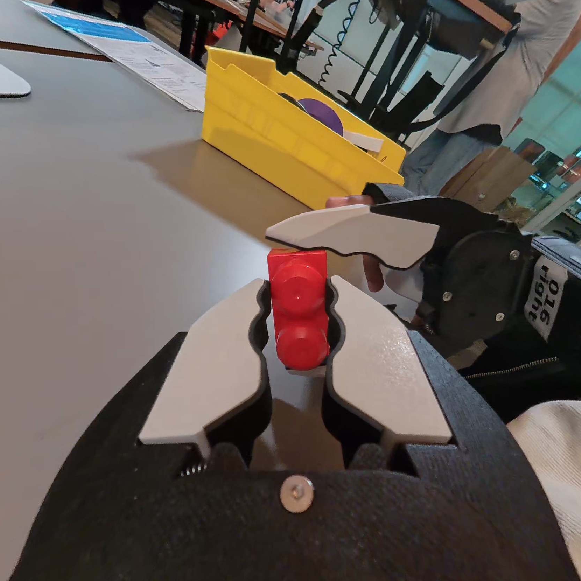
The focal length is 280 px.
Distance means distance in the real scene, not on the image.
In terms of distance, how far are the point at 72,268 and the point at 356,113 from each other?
1.760 metres

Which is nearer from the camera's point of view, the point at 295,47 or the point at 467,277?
the point at 467,277

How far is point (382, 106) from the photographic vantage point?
2.304 meters

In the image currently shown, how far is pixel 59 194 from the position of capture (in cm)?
23.6

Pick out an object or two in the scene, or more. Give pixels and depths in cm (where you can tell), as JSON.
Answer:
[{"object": "red brick", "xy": [298, 307], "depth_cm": 13.6}, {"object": "purple disc", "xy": [320, 114]}, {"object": "light shirt", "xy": [511, 75], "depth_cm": 143.6}, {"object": "yellow bin", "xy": [256, 136], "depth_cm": 38.1}]

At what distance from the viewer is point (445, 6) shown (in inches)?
49.40

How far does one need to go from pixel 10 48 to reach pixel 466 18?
166.8 centimetres

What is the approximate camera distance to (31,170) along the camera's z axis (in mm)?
241

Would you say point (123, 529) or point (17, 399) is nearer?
point (123, 529)

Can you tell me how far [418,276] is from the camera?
0.599 ft

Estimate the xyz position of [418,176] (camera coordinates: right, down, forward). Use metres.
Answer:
(0.920, -0.802, 2.005)

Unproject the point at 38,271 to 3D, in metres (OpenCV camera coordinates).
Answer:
(-0.157, -0.011, 0.185)

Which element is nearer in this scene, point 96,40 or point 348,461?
point 348,461

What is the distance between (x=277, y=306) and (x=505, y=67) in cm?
203.8

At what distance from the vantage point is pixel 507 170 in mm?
3507

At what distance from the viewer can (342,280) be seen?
0.122 meters

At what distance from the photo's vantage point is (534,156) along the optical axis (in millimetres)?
4185

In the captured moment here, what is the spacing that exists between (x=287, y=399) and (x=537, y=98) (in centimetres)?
632.0
